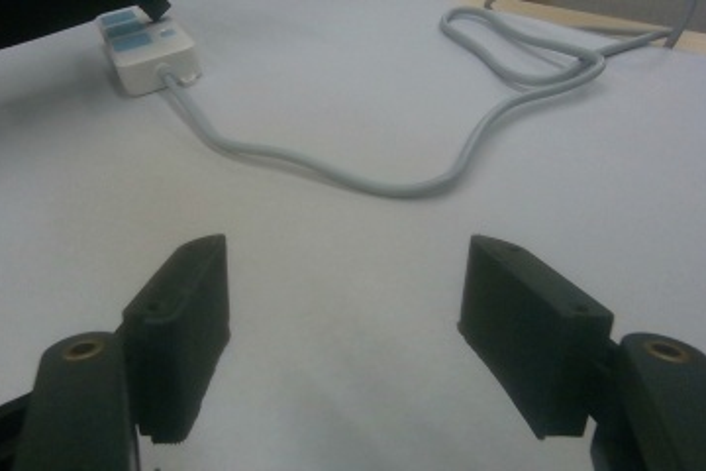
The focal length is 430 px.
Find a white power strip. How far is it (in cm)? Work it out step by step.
Pixel: (150, 44)
Endpoints: (110, 58), (190, 37)
Size in the image = sqrt((190 - 110)^2 + (58 - 37)^2) = 83 px
Real size ≈ 6.9 cm
Distance = focal length * real size / size in the image = 430 * 6.9 / 83 = 35.7 cm
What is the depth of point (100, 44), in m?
0.447
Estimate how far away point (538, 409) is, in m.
0.076
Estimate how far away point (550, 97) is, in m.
0.301
